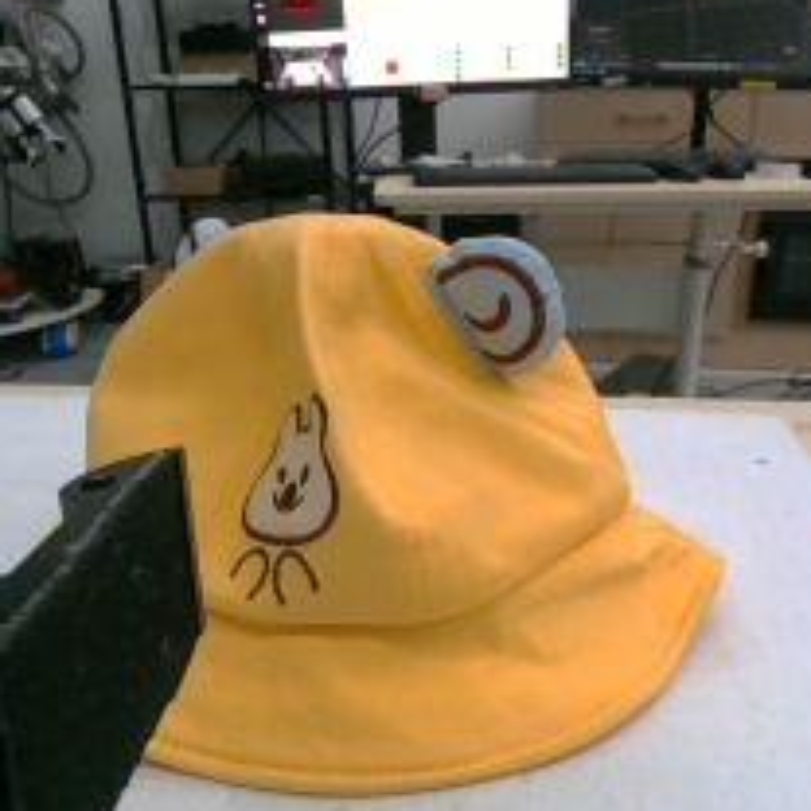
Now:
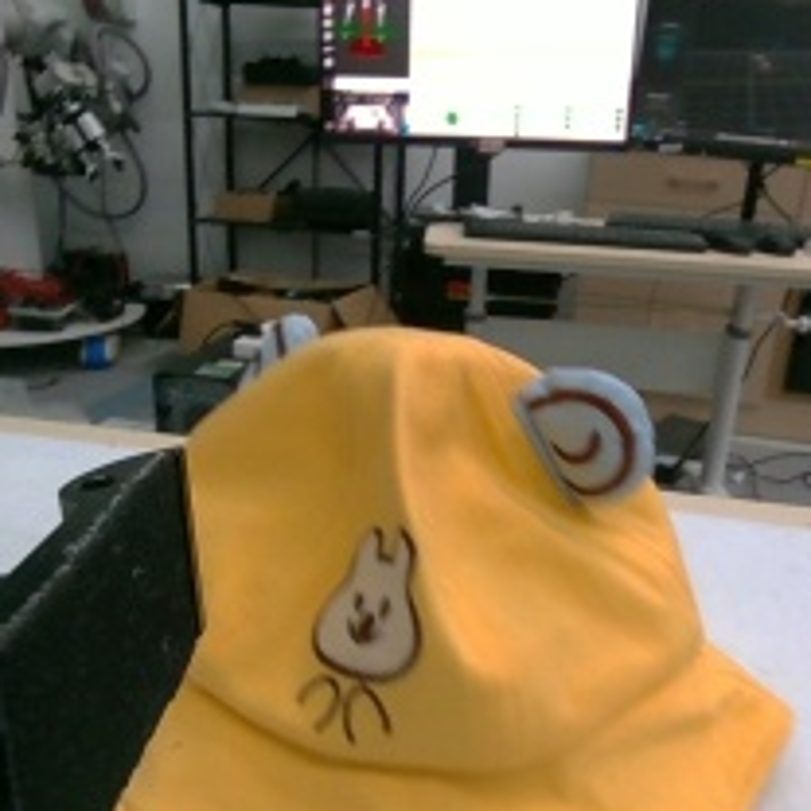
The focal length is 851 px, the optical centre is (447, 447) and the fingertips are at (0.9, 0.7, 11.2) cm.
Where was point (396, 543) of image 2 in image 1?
[311, 412]
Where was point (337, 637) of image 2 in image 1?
[263, 510]
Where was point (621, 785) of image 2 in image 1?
[556, 633]
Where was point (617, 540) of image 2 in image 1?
[539, 405]
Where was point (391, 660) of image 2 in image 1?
[313, 521]
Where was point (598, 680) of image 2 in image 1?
[522, 531]
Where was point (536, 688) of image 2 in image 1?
[458, 538]
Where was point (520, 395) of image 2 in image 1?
[429, 269]
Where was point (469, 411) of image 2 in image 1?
[380, 287]
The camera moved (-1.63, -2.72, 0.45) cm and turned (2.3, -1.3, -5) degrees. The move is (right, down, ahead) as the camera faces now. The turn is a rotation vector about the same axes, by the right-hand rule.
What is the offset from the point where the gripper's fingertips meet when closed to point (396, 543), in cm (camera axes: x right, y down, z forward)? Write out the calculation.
In image 1: (311, 412)
Lens distortion: small
Corrected for the turn = (311, 412) rotated by (-2.3, 1.3, 5) degrees = (333, 435)
Disparity in y = 435 − 543 = -108 px
Pixels from centre = 435 − 447 = -12 px
Depth = (focal length × move down − pixels from centre × move ahead) / disparity = (851 × (-2.72) − (-12) × 0.45) / (-108) = (-2314.72 − (-5.4)) / (-108) = -2309.32 / (-108) = 21.4 cm
Right of the camera = (x − centre x) × depth / focal length = (396 − 447) × 21.4 / 851 = -1.3 cm
Down from the camera = (y − centre y) × depth / focal length = (543 − 447) × 21.4 / 851 = 2.4 cm
From the fingertips = (right, down, depth) − fingertips = (-1.3, 2.4, 21.4) − (0.9, 0.7, 11.2) = (-2.2, 1.7, 10.2) cm
Would the fingertips close on that exact spot? no
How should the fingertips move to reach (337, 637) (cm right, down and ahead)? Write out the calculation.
In image 1: (263, 510)
Lens distortion: small
Corrected for the turn = (263, 510) rotated by (-2.3, 1.3, 5) degrees = (276, 529)
Disparity in y = 529 − 637 = -108 px
Pixels from centre = 529 − 447 = 82 px
Depth = (focal length × move down − pixels from centre × move ahead) / disparity = (851 × (-2.72) − 82 × 0.45) / (-108) = (-2314.72 − 36.9) / (-108) = -2351.62 / (-108) = 21.8 cm
Right of the camera = (x − centre x) × depth / focal length = (337 − 447) × 21.8 / 851 = -2.8 cm
Down from the camera = (y − centre y) × depth / focal length = (637 − 447) × 21.8 / 851 = 4.9 cm
From the fingertips = (right, down, depth) − fingertips = (-2.8, 4.9, 21.8) − (0.9, 0.7, 11.2) = (-3.7, 4.2, 10.6) cm
Would the fingertips close on that exact spot? no
